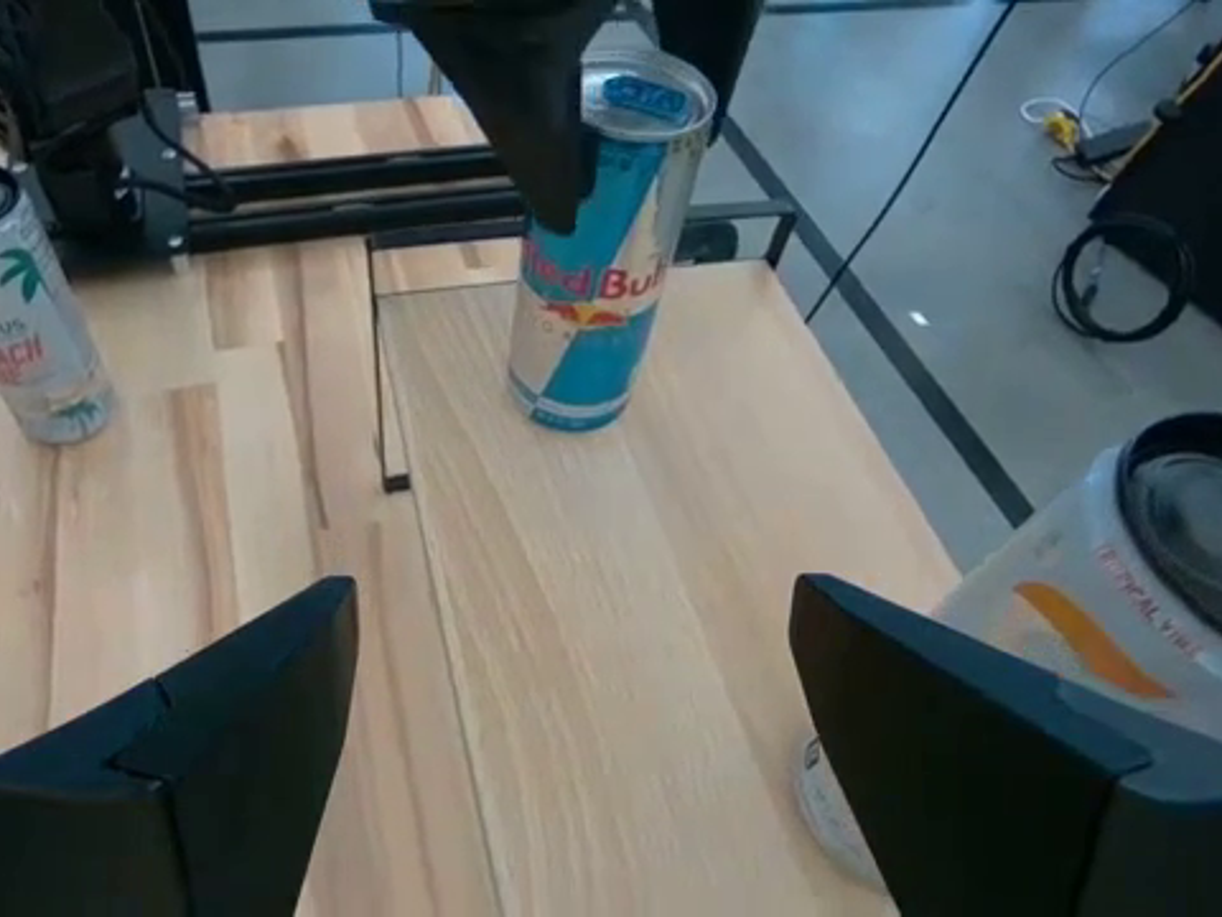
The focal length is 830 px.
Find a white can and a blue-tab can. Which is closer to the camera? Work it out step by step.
White can: pixel (1151, 589), depth ~ 13.1 cm
Blue-tab can: pixel (591, 284), depth ~ 27.3 cm
Comparison: 13.1 < 27.3
Answer: white can
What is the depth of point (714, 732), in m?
0.27
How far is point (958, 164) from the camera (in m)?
2.33
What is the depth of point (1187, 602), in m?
0.13
